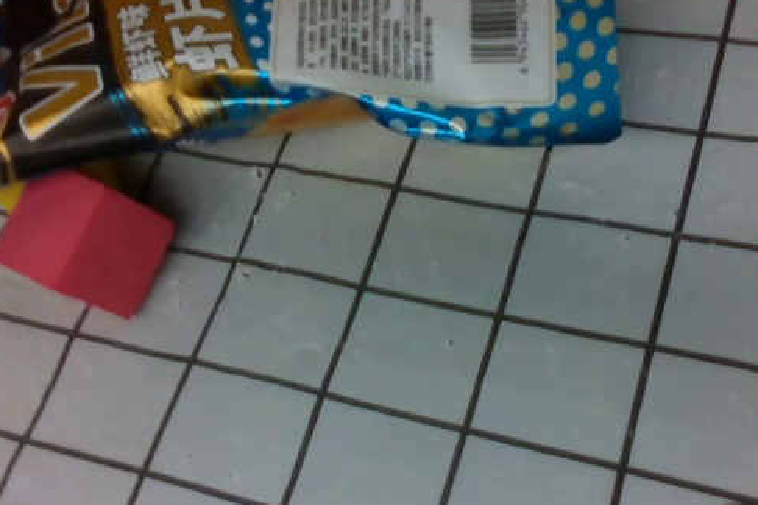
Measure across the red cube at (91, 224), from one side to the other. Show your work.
Real span ≈ 3.5 cm
Edges: (61, 292), (109, 187)
Span in the image = √((109 − 61)² + (292 − 187)²) = 115 px
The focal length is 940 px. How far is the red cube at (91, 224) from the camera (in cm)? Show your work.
Depth = focal length × real span / span in the image = 940 × 3.5 / 115 = 28.6 cm
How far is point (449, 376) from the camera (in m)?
0.293
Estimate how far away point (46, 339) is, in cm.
32.6
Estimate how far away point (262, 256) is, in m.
0.323
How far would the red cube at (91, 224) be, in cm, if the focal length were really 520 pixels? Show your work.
Depth = focal length × real span / span in the image = 520 × 3.5 / 115 = 15.8 cm
